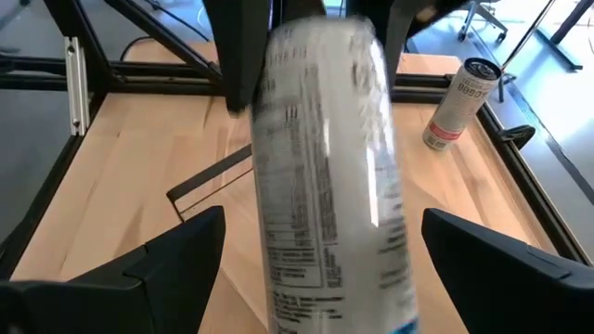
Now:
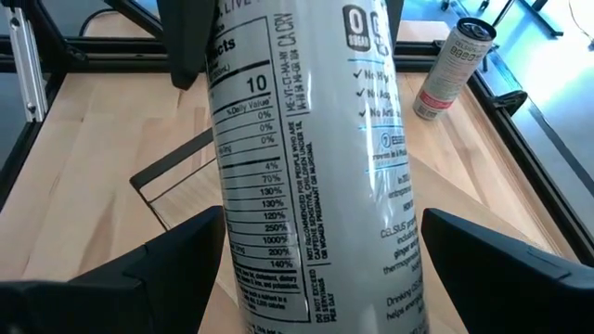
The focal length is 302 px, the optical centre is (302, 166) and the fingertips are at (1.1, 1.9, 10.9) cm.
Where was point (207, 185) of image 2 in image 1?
[230, 200]
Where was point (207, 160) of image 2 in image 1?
[227, 180]
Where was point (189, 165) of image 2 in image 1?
[215, 183]
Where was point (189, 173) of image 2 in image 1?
[214, 190]
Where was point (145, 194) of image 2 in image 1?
[178, 206]
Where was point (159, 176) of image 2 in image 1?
[190, 191]
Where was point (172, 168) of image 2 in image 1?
[201, 185]
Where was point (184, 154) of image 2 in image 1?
[213, 173]
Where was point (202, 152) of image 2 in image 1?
[225, 174]
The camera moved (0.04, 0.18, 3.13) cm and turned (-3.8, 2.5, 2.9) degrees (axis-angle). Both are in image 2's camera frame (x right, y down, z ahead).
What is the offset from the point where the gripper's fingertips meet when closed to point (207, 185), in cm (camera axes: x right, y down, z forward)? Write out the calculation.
In image 1: (230, 200)
Lens distortion: small
With the camera's turn undone = (230, 200) rotated by (3.8, -2.5, -2.9) degrees = (218, 184)
Parallax in x = 218 - 207 = 11 px
Pixels from centre = 218 - 302 = -84 px
Depth = (focal length * move right - pixels from centre * move ahead) / parallax = (302 * 0.04 - (-84) * 3.13) / 11 = (12.08 - (-262.92)) / 11 = 275 / 11 = 25.0 cm
Right of the camera = (x - centre x) * depth / focal length = (207 - 302) * 25.0 / 302 = -7.9 cm
Down from the camera = (y - centre y) * depth / focal length = (185 - 166) * 25.0 / 302 = 1.6 cm
Offset = (right, down, depth) - fingertips = (-7.9, 1.6, 25.0) - (1.1, 1.9, 10.9) = (-9.0, -0.3, 14.1) cm
Is that point where the fingertips would close? no
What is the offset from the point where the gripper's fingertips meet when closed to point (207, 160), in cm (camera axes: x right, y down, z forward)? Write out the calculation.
In image 1: (227, 180)
Lens distortion: small, but the parallax is too slight for a reliable depth
Depth ≈ 25.7 cm
Right of the camera = (x - centre x) * depth / focal length = (207 - 302) * 25.7 / 302 = -8.1 cm
Down from the camera = (y - centre y) * depth / focal length = (160 - 166) * 25.7 / 302 = -0.5 cm
Offset = (right, down, depth) - fingertips = (-8.1, -0.5, 25.7) - (1.1, 1.9, 10.9) = (-9.2, -2.4, 14.8) cm
Is that point where the fingertips would close? no
